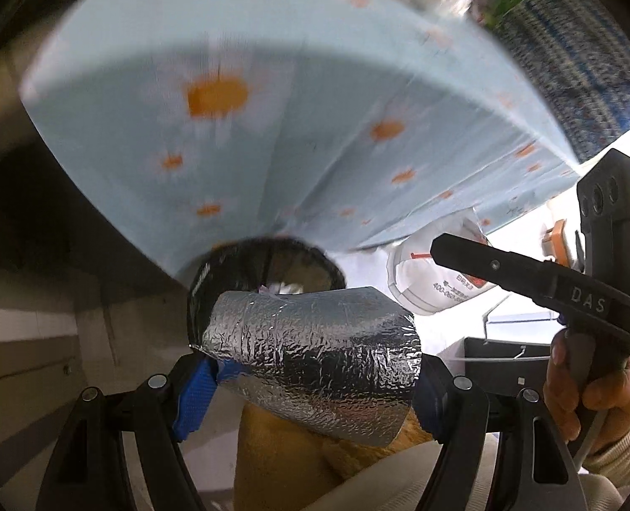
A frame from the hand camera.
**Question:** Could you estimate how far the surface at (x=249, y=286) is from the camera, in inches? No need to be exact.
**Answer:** approx. 19 inches

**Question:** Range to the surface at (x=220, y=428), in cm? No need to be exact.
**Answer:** approx. 73 centimeters

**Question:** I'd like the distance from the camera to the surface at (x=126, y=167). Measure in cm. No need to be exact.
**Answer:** approx. 10 centimeters

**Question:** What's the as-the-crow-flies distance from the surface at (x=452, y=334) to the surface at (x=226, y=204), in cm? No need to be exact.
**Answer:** approx. 132 centimeters

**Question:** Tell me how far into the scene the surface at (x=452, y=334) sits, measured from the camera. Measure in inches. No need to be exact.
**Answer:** approx. 46 inches

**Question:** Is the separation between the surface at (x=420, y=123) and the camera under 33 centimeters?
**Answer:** yep

